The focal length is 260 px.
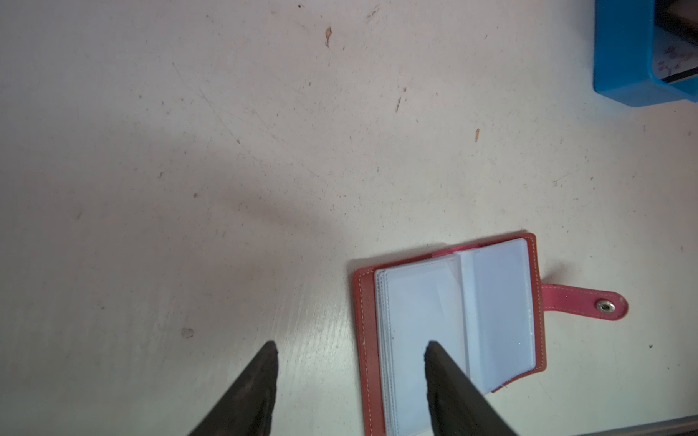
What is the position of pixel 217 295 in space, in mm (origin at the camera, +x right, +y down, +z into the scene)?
(-65, 36, 129)

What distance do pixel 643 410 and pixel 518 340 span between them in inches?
8.78

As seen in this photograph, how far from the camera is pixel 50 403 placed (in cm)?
10.9

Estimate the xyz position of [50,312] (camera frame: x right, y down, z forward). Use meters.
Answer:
(-0.123, 0.036, 0.108)

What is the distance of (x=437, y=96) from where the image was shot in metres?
0.175

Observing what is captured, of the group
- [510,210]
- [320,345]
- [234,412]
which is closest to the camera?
[234,412]

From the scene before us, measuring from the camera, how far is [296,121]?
0.141 m

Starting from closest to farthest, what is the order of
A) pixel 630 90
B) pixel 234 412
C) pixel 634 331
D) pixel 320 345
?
pixel 234 412 < pixel 320 345 < pixel 630 90 < pixel 634 331

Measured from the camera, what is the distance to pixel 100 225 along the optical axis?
113 mm

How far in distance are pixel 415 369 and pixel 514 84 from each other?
21.2 cm

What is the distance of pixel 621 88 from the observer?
0.228 meters

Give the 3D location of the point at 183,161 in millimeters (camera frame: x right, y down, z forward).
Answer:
(-79, -25, 123)

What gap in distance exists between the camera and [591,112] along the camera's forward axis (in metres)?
0.238

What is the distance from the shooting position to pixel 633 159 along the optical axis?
26.5 cm

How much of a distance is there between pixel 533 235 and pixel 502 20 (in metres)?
0.160

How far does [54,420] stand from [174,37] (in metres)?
0.163

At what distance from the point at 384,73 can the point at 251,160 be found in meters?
0.097

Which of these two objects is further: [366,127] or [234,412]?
[366,127]

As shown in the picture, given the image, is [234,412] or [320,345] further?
[320,345]

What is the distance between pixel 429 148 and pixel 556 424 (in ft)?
0.811

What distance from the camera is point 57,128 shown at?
107 mm

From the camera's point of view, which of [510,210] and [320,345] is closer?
[320,345]

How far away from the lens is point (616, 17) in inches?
9.03
